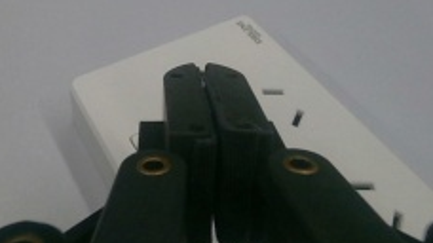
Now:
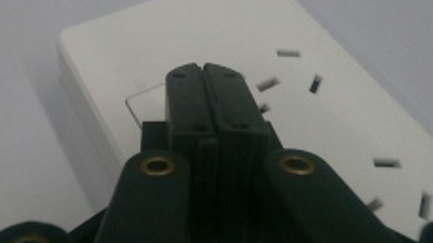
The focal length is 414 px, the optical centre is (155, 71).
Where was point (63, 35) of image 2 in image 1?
[75, 82]
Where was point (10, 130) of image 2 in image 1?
[29, 167]
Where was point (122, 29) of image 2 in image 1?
[126, 75]
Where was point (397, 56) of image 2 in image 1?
[377, 90]
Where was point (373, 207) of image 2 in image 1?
hidden
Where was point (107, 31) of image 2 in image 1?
[113, 77]
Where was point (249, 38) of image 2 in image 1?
hidden
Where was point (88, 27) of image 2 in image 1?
[96, 75]
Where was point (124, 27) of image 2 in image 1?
[127, 74]
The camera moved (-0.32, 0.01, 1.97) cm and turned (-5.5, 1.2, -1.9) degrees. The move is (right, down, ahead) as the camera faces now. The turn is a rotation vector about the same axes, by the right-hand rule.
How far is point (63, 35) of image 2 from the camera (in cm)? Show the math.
Same point in image 1: (75, 82)
Lens distortion: small
Without the rotation = (75, 82) rotated by (5.5, -1.2, 1.9) degrees = (66, 39)
Parallax in y = 39 - 35 = 4 px, too small to triangulate
Estimated depth ≈ 13.6 cm
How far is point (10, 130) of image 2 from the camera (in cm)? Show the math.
Same point in image 1: (29, 167)
Lens distortion: small
Without the rotation = (29, 167) rotated by (5.5, -1.2, 1.9) degrees = (19, 122)
Parallax in x = 19 - 10 = 9 px, too small to triangulate
Estimated depth ≈ 14.1 cm
